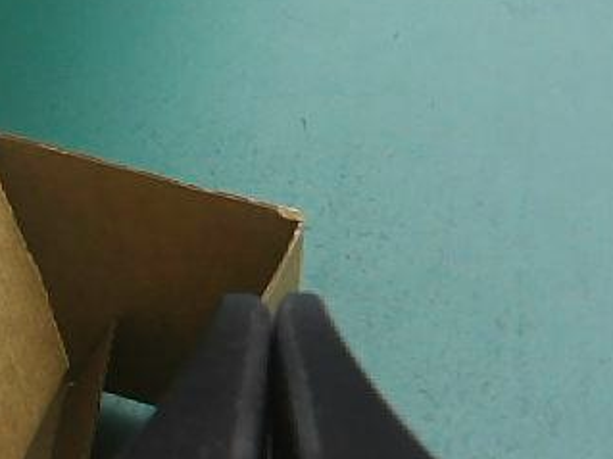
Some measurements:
Prompt: I'd like the distance from the camera to the surface at x=123, y=338. Reply in plain English.
Response: The surface at x=123, y=338 sits 379 millimeters from the camera.

Prompt: I'd like the distance from the camera to the surface at x=423, y=116. Reply in plain English.
Response: The surface at x=423, y=116 sits 538 millimeters from the camera.

Prompt: I'd like the distance from the camera to the surface at x=156, y=281. Reply in plain English.
Response: The surface at x=156, y=281 sits 346 millimeters from the camera.

Prompt: I'd like the distance from the camera to the surface at x=348, y=235. Reply in plain English.
Response: The surface at x=348, y=235 sits 496 millimeters from the camera.

Prompt: I'd like the distance from the camera to the surface at x=2, y=120. Reply in plain English.
Response: The surface at x=2, y=120 sits 519 millimeters from the camera.

